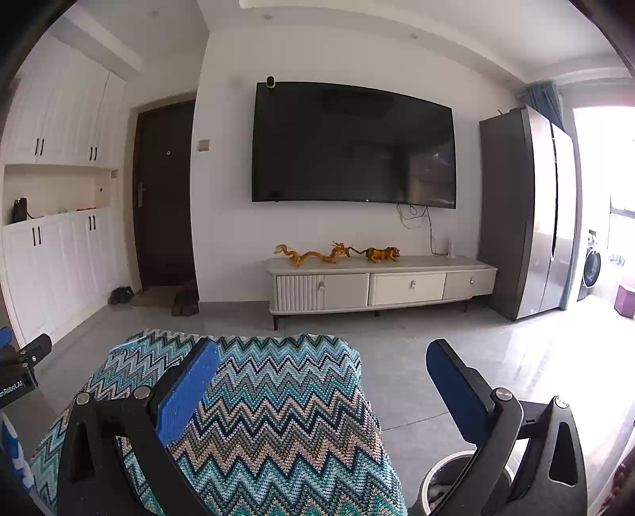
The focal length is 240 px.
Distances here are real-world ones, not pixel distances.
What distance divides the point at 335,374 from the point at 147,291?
8.215 feet

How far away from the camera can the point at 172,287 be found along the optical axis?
222.2 cm

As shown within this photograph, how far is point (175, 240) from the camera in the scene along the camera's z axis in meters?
2.15

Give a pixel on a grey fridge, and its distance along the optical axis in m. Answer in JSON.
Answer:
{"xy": [524, 214], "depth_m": 1.357}

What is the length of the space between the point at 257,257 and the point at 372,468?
1.58 metres

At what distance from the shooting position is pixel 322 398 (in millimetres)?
401

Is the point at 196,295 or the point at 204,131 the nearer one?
the point at 204,131

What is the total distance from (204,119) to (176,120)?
852mm

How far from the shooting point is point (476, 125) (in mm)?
1625

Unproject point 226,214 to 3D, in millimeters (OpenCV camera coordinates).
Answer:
(-671, -393, 1598)

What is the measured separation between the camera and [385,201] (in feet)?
5.51

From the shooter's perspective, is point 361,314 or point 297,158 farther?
point 361,314

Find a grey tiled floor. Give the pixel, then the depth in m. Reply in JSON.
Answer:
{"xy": [401, 370], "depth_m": 1.132}

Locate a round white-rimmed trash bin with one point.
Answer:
(445, 472)

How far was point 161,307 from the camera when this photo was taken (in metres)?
1.78

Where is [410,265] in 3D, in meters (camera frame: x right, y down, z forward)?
(0.607, -0.034, 1.612)

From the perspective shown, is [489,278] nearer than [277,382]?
No

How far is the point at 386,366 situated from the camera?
3.841 feet

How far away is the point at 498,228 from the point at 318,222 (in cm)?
152.1

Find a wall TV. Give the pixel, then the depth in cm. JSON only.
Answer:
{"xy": [353, 147], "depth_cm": 154.0}

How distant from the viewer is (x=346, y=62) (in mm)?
1381

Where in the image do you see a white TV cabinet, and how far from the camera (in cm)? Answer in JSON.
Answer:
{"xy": [377, 286], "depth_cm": 157.1}
